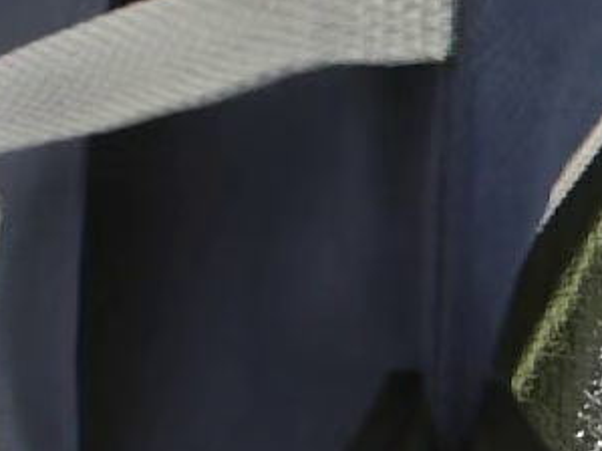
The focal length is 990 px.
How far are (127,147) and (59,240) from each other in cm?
1.7

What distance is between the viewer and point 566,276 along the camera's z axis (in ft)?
0.41

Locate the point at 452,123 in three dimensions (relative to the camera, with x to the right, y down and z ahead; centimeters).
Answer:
(1.7, -1.2, 11.2)

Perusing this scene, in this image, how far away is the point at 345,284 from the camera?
129mm

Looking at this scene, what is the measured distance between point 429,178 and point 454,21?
1.9 cm

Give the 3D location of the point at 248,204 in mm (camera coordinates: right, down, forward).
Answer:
(-7, -3, 142)

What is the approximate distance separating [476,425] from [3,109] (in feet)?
0.26

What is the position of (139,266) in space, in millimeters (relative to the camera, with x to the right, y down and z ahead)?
(-24, 6, 153)

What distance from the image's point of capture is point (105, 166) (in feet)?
0.50

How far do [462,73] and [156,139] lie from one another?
5.6 centimetres

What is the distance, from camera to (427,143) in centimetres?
11.6

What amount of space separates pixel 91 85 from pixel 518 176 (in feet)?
0.20

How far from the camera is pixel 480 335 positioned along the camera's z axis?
4.43 inches

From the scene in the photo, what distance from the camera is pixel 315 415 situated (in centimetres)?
13.3

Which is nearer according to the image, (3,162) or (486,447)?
(486,447)

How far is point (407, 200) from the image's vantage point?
0.12 m

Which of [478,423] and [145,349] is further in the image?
[145,349]

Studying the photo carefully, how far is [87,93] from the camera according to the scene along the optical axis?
0.14 m

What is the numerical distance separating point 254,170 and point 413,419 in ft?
0.16

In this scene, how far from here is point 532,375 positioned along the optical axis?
0.13 m

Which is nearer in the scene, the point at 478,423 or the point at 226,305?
the point at 478,423
